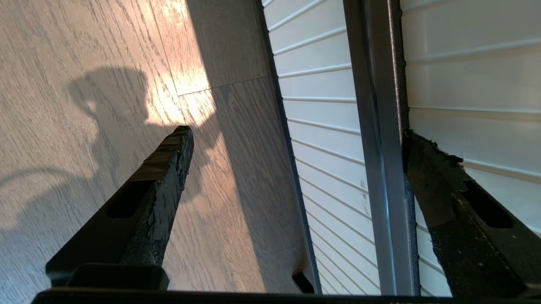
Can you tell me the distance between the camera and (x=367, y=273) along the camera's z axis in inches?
8.15

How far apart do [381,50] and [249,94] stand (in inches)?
10.50

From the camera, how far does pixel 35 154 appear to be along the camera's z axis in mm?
299

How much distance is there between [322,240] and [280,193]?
0.14 m

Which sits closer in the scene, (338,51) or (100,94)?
(338,51)

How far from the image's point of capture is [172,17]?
320 mm

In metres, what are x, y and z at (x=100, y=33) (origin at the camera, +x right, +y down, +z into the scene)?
(-0.190, -0.134, 0.299)

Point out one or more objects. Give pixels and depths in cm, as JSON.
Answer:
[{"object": "bar handle", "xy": [381, 127], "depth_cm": 12.9}]

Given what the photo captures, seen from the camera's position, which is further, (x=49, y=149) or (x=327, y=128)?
(x=49, y=149)

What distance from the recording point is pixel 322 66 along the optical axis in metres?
0.18

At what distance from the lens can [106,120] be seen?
0.32m

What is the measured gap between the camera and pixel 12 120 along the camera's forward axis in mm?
287

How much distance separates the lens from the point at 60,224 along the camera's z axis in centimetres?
32.0

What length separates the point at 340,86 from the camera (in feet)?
0.55

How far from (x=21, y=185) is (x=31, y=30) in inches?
6.63

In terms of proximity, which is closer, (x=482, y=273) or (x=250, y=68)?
(x=482, y=273)

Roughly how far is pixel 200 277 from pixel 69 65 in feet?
1.05

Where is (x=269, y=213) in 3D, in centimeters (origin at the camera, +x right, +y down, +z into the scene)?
(-0.3, 9.2, 41.7)
